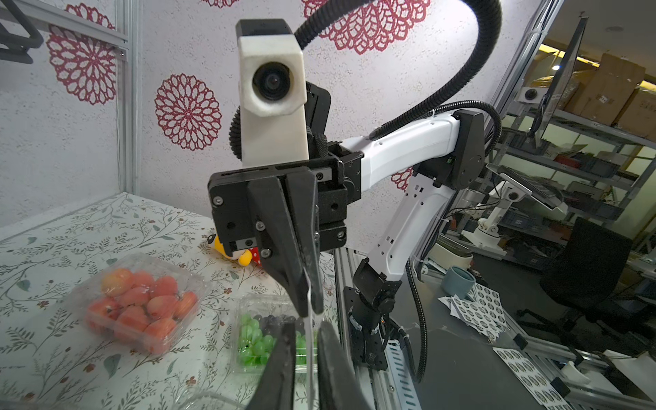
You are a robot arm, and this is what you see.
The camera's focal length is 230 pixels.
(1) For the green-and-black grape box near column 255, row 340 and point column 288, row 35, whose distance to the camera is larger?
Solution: The green-and-black grape box near column 255, row 340
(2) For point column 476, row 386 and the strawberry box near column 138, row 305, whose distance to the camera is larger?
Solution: Point column 476, row 386
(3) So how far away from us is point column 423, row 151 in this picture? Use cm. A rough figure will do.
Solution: Around 31 cm
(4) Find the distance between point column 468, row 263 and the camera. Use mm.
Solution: Around 838 mm
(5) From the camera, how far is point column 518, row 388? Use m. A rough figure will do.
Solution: Around 0.49 m
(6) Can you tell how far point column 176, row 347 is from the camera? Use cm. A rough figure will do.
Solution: Around 37 cm
